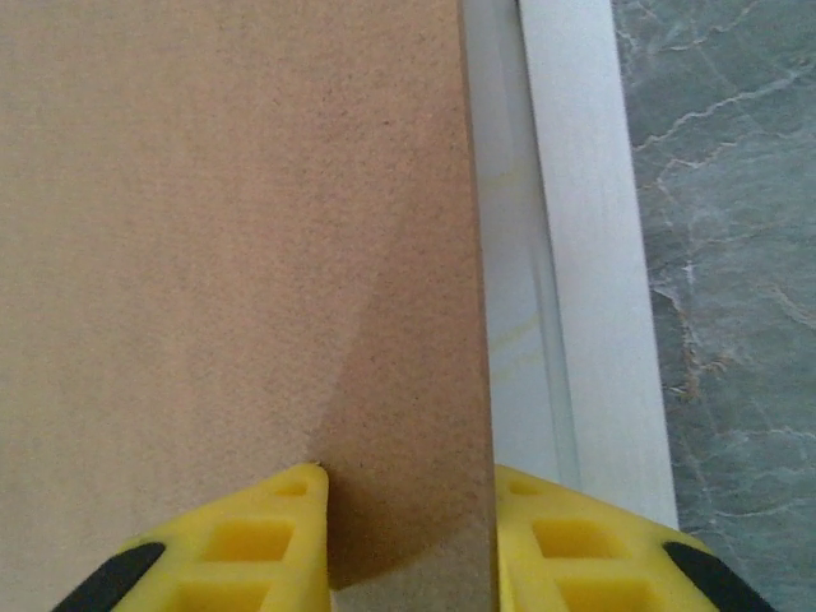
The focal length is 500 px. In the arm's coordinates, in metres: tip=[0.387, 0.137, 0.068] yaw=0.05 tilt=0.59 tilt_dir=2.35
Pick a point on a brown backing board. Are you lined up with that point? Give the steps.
Brown backing board: at (242, 281)
Spot straight below the gripper: (415, 489)
Gap right in the picture: about -0.034 m
Gap up in the picture: about 0.039 m
Picture right, in the arm's axes = (cos(yaw), sin(yaw)) = (cos(0.05), sin(0.05)) = (0.999, 0.050)
Picture up, in the arm's axes = (-sin(yaw), cos(yaw)) = (-0.050, 0.999)
Move = gap right * picture right + gap up * picture up = -0.034 * (0.999, 0.050) + 0.039 * (-0.050, 0.999) = (-0.036, 0.037) m
Goal = tip + move = (0.387, 0.137) + (-0.036, 0.037) = (0.351, 0.174) m
Distance to move = sqrt((-0.036)^2 + 0.037^2) = 0.052 m
Lined up (within 0.02 m)? 0.052 >= 0.02, so no
